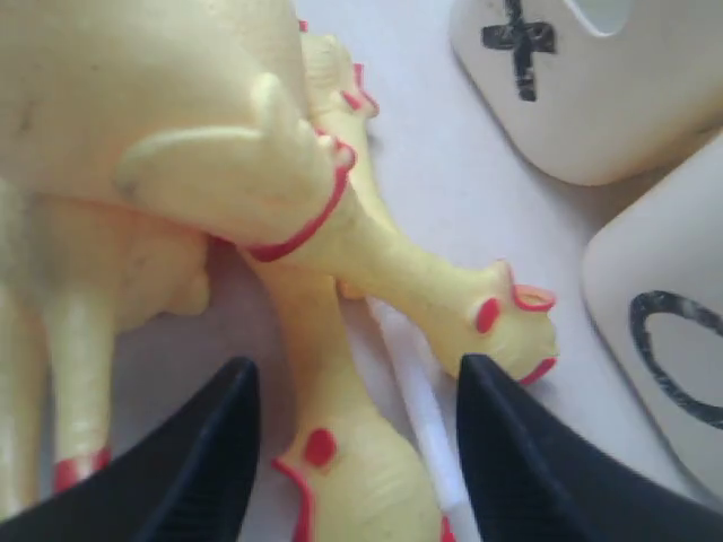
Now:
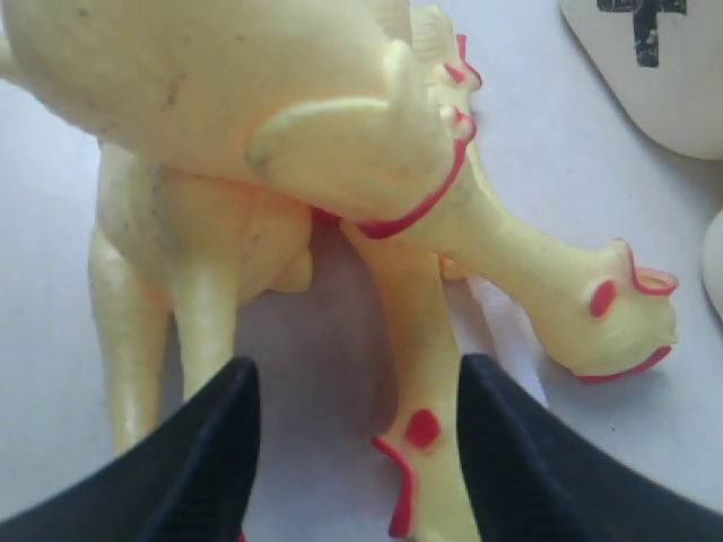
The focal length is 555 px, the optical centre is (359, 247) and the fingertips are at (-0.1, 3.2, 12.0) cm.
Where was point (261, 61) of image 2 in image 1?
[120, 90]
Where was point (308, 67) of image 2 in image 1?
[172, 96]
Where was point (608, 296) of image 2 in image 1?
[492, 313]
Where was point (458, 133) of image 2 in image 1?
[338, 161]
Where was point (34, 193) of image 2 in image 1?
out of view
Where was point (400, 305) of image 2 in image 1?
[296, 326]
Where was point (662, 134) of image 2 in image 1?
[545, 163]
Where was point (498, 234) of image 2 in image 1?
[384, 257]
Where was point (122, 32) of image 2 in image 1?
out of view
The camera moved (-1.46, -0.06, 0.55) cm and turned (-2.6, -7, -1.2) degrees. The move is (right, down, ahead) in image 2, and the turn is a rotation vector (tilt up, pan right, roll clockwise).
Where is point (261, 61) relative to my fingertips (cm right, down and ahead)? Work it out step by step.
Same point in image 1: (120, 90)
Lens distortion: small
Corrected for the turn = (120, 90) rotated by (2.6, 7, 1.2) degrees = (197, 66)
Shift in x = 197 - 261 = -64 px
Pixels from centre = 197 - 359 = -162 px
Depth = (focal length * move right - pixels from centre * move ahead) / shift = (555 * (-1.46) - (-162) * 0.55) / (-64) = (-810.3 - (-89.1)) / (-64) = -721.2 / (-64) = 11.3 cm
Right of the camera = (x - centre x) * depth / focal length = (261 - 359) * 11.3 / 555 = -2.0 cm
Down from the camera = (y - centre y) * depth / focal length = (61 - 247) * 11.3 / 555 = -3.8 cm
From the fingertips = (right, down, depth) - fingertips = (-2.0, -3.8, 11.3) - (-0.1, 3.2, 12.0) = (-1.9, -7.0, -0.7) cm
If I closed now, would that point be between the fingertips? no
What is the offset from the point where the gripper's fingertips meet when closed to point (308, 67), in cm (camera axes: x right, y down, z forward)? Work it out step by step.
Same point in image 1: (172, 96)
Lens distortion: small
Corrected for the turn = (172, 96) rotated by (2.6, 7, 1.2) degrees = (246, 71)
Shift in x = 246 - 308 = -62 px
Pixels from centre = 246 - 359 = -113 px
Depth = (focal length * move right - pixels from centre * move ahead) / shift = (555 * (-1.46) - (-113) * 0.55) / (-62) = (-810.3 - (-62.15)) / (-62) = -748.15 / (-62) = 12.1 cm
Right of the camera = (x - centre x) * depth / focal length = (308 - 359) * 12.1 / 555 = -1.1 cm
Down from the camera = (y - centre y) * depth / focal length = (67 - 247) * 12.1 / 555 = -3.9 cm
From the fingertips = (right, down, depth) - fingertips = (-1.1, -3.9, 12.1) - (-0.1, 3.2, 12.0) = (-1.0, -7.1, 0.1) cm
If I closed now, would that point be between the fingertips? no
